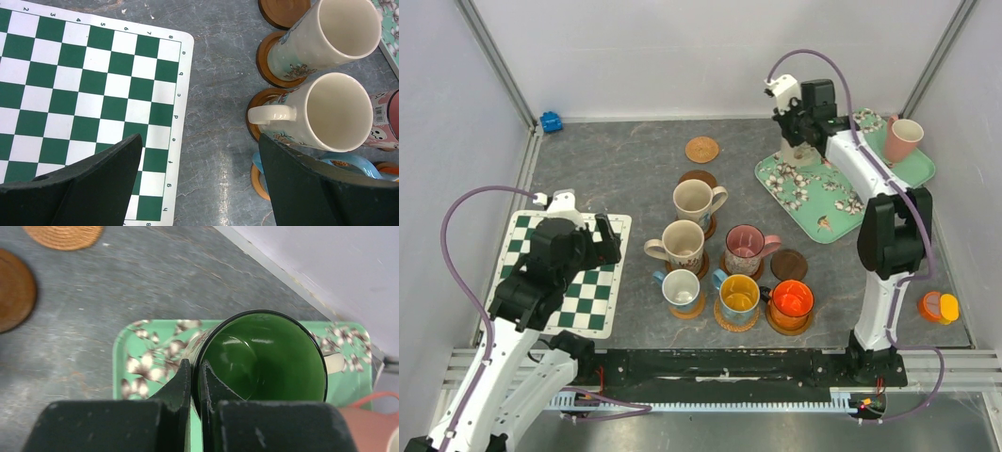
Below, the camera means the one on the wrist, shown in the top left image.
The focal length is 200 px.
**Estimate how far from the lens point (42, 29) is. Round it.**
31 cm

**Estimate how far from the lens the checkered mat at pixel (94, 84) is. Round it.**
32 cm

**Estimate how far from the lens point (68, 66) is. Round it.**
31 cm

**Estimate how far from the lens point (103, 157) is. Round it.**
10 cm

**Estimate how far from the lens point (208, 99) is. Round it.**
35 cm

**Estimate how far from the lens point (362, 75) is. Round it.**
42 cm

